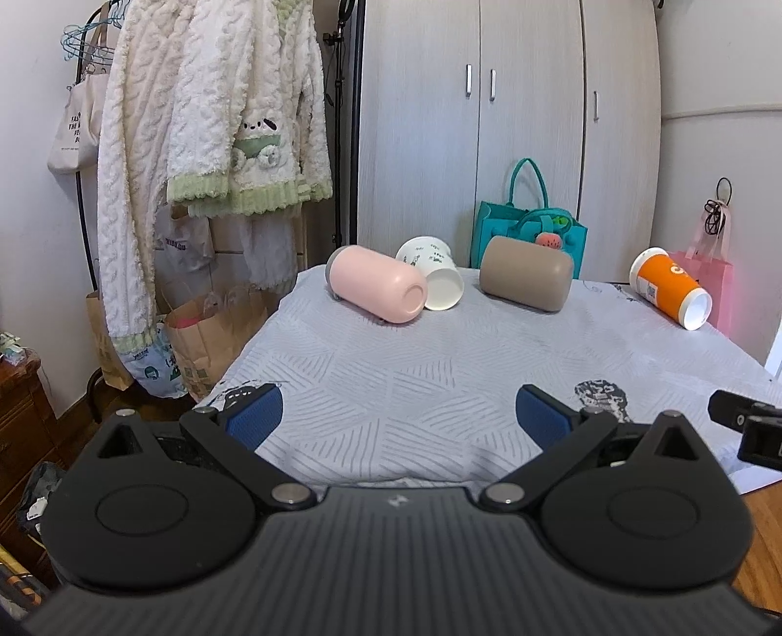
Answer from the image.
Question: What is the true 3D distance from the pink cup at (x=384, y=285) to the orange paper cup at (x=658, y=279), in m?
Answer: about 0.413 m

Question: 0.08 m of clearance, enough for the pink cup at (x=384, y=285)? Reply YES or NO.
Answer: YES

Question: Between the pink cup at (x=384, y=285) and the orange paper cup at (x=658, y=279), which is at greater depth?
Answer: the orange paper cup

